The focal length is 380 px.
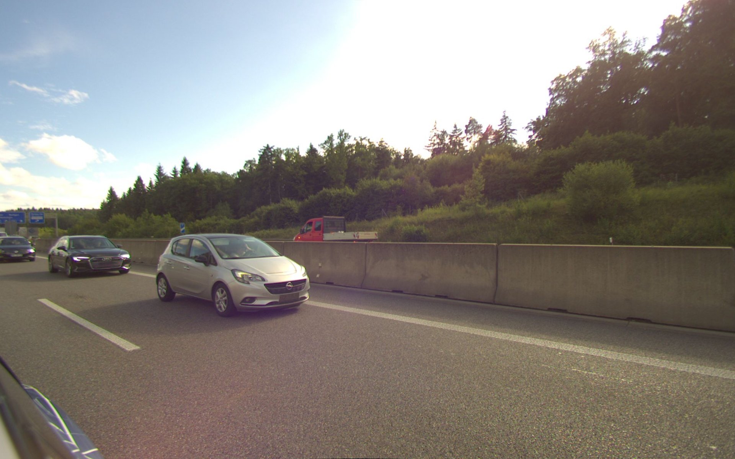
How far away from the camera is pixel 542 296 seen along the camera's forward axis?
696 cm

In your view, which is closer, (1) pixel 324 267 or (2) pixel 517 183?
(1) pixel 324 267

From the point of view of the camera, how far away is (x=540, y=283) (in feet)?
23.3

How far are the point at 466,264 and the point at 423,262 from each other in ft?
3.57

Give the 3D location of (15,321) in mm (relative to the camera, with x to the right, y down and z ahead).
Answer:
(-6145, 1600, 6774)

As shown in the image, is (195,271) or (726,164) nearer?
(195,271)

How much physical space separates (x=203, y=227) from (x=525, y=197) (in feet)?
207

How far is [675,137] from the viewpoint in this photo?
3062 centimetres

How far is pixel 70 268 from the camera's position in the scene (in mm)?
13197

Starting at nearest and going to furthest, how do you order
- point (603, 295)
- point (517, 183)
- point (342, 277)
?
point (603, 295) → point (342, 277) → point (517, 183)

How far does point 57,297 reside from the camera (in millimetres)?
9326

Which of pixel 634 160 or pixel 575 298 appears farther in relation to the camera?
pixel 634 160

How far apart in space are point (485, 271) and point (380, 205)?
1571 inches

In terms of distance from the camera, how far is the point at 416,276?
8.87 metres

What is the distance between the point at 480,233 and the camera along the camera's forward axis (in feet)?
100

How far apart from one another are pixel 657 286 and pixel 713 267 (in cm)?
71

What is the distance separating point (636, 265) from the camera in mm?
6158

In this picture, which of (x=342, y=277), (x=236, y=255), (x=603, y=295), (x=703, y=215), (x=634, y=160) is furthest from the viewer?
(x=634, y=160)

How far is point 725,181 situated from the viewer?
27.0 m

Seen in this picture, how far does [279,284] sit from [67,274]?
1105 cm

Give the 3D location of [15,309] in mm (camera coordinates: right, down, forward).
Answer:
(-7075, 1616, 7806)

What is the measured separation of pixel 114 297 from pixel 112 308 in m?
1.70

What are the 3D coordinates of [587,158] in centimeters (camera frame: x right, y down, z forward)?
(2012, -603, 3403)
